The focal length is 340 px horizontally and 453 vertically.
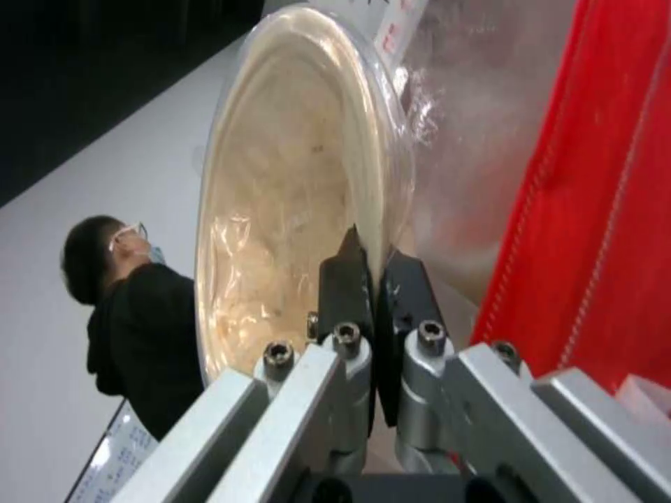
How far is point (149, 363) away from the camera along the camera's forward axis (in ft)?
2.637

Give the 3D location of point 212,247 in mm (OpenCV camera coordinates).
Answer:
(-72, -3, 200)

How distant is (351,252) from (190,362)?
31.09 inches

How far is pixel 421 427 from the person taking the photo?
98 mm

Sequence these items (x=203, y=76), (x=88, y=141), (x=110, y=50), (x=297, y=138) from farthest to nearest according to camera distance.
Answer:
(x=203, y=76) → (x=110, y=50) → (x=88, y=141) → (x=297, y=138)

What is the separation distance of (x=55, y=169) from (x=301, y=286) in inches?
165.08

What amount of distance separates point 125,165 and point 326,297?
172.39 inches

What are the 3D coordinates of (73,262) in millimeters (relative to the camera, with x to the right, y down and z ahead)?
(-764, 20, 981)

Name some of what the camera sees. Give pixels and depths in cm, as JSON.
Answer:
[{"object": "bowl", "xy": [279, 182], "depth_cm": 18.9}]

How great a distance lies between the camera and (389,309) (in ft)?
0.360

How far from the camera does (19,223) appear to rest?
285.2 cm

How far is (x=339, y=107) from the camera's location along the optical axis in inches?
5.66

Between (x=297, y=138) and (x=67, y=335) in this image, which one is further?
(x=67, y=335)

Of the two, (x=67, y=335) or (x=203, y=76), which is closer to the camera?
(x=67, y=335)

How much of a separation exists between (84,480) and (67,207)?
2137 mm

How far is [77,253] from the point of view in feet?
3.233

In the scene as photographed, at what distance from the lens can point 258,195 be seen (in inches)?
7.67

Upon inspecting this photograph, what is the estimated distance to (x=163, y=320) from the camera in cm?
78.9
